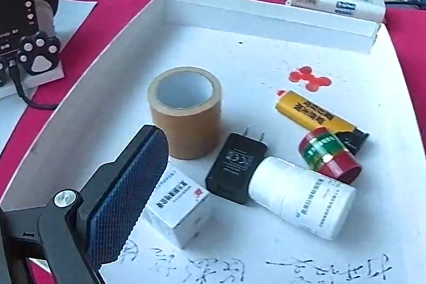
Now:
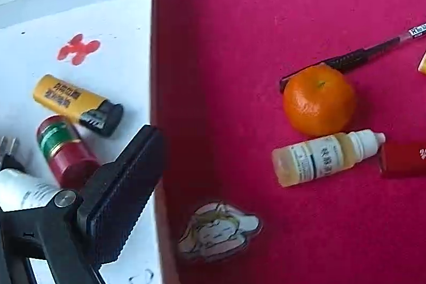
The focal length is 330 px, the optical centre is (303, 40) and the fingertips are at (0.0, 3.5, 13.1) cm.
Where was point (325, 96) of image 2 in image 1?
out of view
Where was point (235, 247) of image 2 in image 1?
out of view
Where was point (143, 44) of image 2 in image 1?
[374, 95]
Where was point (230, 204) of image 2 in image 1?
out of view
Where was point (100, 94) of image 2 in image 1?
[349, 122]
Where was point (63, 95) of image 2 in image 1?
[316, 112]
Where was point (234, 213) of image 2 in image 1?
out of view
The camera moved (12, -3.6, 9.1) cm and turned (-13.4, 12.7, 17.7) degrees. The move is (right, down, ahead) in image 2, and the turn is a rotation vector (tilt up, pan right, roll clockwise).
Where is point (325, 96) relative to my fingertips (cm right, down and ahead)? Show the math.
Same point in image 1: out of view, so can't triangulate
Estimated depth ≈ 17.2 cm
Right of the camera = (x - centre x) × depth / focal length = (325 - 303) × 17.2 / 330 = 1.1 cm
Down from the camera = (y - centre y) × depth / focal length = (96 - 40) × 17.2 / 330 = 2.9 cm
Offset = (right, down, depth) - fingertips = (1.1, 2.9, 17.2) - (0.0, 3.5, 13.1) = (1.1, -0.6, 4.1) cm
Between the fingers? no
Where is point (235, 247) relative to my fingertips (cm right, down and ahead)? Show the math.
Same point in image 1: out of view, so can't triangulate
Estimated depth ≈ 12.8 cm
Right of the camera ≈ -3.2 cm
Down from the camera ≈ 9.6 cm
Offset = (right, down, depth) - fingertips = (-3.2, 9.6, 12.8) - (0.0, 3.5, 13.1) = (-3.2, 6.1, -0.3) cm
Between the fingers? no
